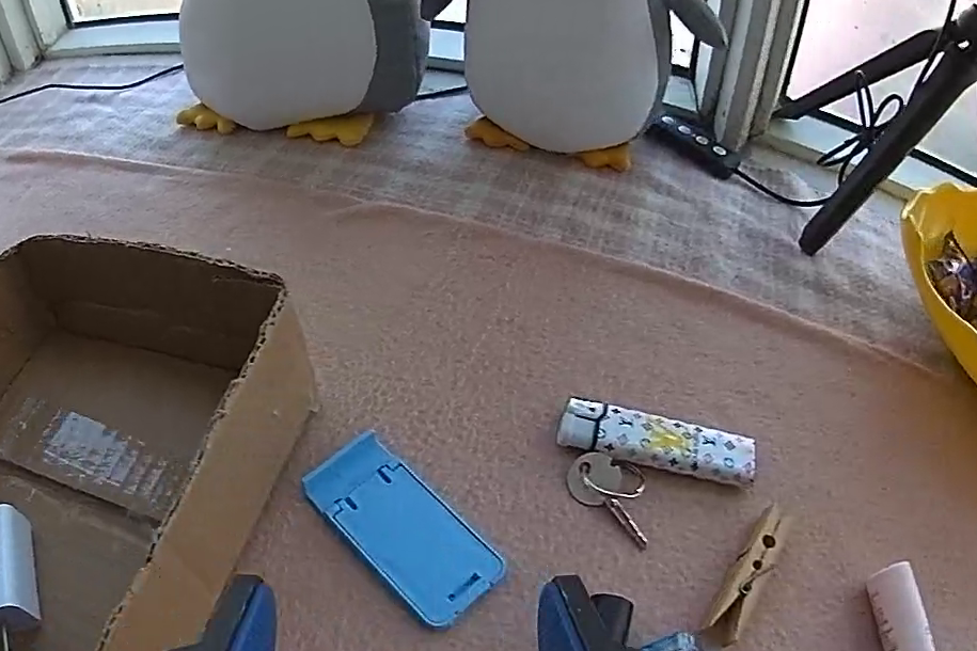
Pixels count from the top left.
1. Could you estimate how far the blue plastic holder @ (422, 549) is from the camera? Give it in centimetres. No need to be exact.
Maybe 23cm.
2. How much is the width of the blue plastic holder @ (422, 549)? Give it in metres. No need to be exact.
About 0.04m.
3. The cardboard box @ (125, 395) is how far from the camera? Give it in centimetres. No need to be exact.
About 28cm from the camera.
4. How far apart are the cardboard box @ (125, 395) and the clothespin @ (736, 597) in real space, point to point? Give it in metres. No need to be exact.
I'd say 0.26m.
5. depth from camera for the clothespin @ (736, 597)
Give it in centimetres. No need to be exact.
20cm from the camera.
